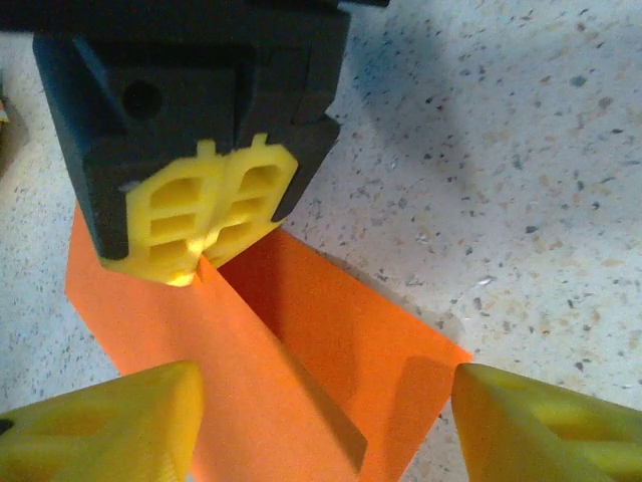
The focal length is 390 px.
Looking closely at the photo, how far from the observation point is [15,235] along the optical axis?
0.260m

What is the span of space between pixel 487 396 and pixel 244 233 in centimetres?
7.1

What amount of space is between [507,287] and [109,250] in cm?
10.3

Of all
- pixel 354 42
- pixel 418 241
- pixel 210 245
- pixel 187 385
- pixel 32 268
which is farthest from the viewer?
pixel 32 268

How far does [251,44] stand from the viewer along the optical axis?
0.061 meters

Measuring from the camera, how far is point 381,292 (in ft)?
0.424

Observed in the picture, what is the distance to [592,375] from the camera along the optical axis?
0.320 feet

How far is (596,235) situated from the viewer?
10.4 centimetres

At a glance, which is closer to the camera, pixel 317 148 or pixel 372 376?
pixel 317 148

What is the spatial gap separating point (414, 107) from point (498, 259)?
61 millimetres

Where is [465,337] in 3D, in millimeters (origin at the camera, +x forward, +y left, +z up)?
(114, -42, -29)

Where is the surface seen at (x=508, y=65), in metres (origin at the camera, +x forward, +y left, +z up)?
(0.126, -0.061, 0.057)

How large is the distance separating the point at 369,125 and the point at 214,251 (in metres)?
0.076

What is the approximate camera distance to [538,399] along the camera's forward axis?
0.071m

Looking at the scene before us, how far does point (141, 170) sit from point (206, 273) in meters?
0.048

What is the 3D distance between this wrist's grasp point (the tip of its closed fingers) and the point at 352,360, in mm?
35

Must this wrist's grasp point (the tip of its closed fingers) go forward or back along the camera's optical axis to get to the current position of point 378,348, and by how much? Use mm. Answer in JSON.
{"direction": "forward", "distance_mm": 31}

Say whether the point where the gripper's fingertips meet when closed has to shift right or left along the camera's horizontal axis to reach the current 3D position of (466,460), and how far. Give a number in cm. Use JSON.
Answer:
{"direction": "right", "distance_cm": 3.1}

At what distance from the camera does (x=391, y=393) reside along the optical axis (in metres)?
0.119

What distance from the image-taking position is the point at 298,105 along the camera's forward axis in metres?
0.074

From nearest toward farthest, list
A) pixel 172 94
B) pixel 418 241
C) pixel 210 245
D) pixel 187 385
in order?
pixel 172 94 < pixel 187 385 < pixel 210 245 < pixel 418 241

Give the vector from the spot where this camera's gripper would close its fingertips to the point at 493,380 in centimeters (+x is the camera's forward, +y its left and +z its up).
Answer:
(-1.5, -3.4, 0.6)

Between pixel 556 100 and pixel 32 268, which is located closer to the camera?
pixel 556 100

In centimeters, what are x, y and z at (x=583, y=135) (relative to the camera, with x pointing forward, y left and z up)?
(11.1, -7.5, 3.0)

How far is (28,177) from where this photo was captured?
0.270 metres

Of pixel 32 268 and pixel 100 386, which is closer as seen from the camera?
pixel 100 386

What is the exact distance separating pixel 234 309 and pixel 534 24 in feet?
0.424
